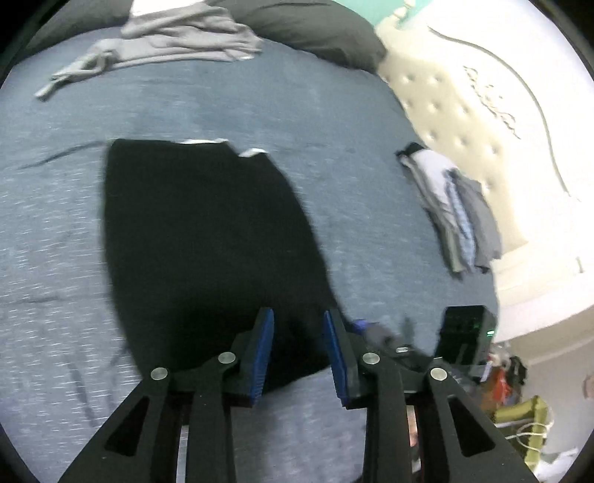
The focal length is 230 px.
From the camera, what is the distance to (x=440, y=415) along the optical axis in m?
0.044

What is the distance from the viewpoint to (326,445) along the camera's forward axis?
21.3 centimetres

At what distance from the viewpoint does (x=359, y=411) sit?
0.826ft

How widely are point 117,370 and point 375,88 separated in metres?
1.152

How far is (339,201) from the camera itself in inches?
15.35

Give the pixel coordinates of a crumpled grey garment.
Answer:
(178,40)

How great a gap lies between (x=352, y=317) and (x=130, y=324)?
27.9cm

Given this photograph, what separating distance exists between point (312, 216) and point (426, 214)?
0.368 m

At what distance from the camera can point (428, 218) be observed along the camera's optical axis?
526 millimetres

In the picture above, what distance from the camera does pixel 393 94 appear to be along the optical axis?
80.6cm

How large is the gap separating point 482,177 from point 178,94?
37.34 inches

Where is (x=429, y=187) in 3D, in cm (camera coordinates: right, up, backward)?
(33.4, 17.2, -50.1)

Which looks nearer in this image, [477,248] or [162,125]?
[162,125]

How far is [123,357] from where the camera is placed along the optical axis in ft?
0.526

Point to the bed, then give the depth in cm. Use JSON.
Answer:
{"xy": [222, 108], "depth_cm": 33.2}

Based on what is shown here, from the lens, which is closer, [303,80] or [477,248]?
[477,248]

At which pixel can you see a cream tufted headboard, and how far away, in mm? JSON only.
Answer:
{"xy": [445, 103], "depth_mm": 637}

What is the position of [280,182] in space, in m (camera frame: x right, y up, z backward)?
(-0.024, 0.095, -0.294)

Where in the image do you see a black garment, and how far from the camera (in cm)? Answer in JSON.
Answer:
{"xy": [199, 230], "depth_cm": 22.0}

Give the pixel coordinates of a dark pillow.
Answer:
(315, 30)

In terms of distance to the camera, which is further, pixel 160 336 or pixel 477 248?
pixel 477 248

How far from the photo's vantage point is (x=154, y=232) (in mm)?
196
